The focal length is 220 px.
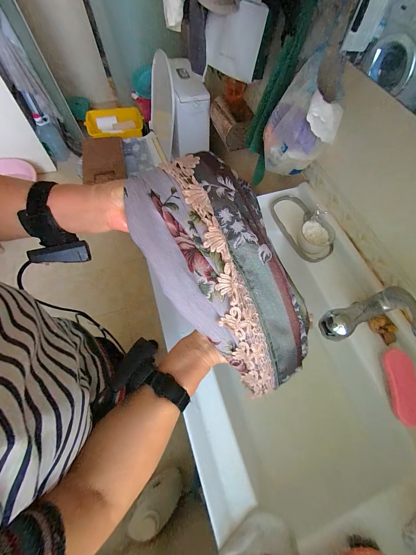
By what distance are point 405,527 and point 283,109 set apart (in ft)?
2.672

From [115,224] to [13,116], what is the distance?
193.8cm

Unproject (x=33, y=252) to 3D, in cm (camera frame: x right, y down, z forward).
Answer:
(-23.1, -3.5, 30.9)

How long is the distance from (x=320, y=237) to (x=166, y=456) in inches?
44.51

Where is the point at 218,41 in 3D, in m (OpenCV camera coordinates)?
(0.032, -0.703, 0.622)

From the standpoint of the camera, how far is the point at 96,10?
1.123 meters

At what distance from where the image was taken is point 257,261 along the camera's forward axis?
11.64 inches

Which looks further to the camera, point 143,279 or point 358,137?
point 143,279

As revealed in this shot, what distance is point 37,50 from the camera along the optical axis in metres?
1.296

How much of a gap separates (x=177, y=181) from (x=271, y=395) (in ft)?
1.823

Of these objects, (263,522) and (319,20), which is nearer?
(263,522)

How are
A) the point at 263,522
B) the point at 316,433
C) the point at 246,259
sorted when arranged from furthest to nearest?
the point at 316,433 → the point at 263,522 → the point at 246,259

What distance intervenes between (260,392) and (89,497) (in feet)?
0.825

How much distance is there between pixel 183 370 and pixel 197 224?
204 mm

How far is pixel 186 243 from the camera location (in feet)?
0.933

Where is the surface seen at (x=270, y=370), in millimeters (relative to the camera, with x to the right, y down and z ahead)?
(100, 145, 360)

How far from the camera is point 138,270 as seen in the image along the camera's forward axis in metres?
1.445

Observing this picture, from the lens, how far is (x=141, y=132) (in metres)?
1.305

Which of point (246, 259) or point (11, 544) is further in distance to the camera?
point (246, 259)

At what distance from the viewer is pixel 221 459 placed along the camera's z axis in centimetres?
41.6

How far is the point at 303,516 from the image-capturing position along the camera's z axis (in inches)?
16.27

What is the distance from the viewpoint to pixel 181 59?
3.268ft

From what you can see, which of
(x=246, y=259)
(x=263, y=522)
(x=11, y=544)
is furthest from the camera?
(x=263, y=522)
